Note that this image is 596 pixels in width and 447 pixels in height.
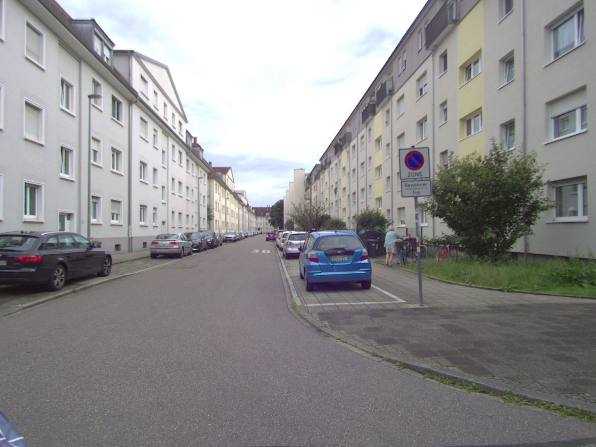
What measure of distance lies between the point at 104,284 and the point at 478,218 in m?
11.5

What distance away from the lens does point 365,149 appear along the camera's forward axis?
128 ft

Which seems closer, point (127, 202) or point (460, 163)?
point (460, 163)

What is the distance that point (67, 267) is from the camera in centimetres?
929

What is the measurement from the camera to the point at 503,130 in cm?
1645

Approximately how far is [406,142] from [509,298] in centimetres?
2069

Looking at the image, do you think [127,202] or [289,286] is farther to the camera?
[127,202]

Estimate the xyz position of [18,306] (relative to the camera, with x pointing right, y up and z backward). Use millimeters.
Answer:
(-5673, -1640, -7293)

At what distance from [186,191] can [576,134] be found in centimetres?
3683

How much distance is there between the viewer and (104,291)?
9.61m

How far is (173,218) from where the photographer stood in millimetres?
35213

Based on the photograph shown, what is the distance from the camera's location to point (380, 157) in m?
33.7

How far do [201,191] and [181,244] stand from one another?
31.0m

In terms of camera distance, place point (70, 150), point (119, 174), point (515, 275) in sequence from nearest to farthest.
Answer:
point (515, 275)
point (70, 150)
point (119, 174)

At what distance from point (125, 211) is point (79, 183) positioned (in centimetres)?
576

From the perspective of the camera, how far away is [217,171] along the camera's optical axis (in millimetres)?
72546

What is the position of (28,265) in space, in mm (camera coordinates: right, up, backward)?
(-6023, -907, -8022)

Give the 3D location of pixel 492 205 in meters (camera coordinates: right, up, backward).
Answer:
(6.32, 0.58, -12.43)

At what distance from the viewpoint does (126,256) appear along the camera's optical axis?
70.7ft

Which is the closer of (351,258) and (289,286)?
(351,258)

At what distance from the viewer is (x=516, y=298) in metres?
8.22

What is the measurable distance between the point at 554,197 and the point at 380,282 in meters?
7.60

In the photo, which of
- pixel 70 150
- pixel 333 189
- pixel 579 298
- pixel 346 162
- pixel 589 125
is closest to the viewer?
pixel 579 298
